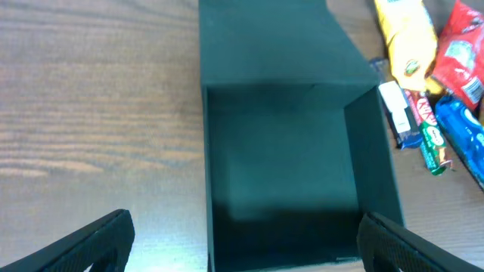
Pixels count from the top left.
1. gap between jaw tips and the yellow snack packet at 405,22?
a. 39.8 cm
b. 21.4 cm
a
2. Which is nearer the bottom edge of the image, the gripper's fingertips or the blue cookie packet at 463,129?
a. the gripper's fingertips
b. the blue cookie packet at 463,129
a
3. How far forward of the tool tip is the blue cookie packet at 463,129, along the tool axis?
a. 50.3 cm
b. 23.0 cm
b
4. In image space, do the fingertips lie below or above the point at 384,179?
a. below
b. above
a
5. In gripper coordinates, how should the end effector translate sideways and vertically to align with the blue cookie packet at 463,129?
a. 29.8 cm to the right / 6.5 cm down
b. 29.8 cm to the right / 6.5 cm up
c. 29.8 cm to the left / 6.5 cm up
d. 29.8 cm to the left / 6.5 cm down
a
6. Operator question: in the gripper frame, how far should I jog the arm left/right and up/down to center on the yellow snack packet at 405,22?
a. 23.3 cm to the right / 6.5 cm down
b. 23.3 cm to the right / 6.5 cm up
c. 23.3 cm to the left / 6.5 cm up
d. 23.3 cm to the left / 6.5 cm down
b
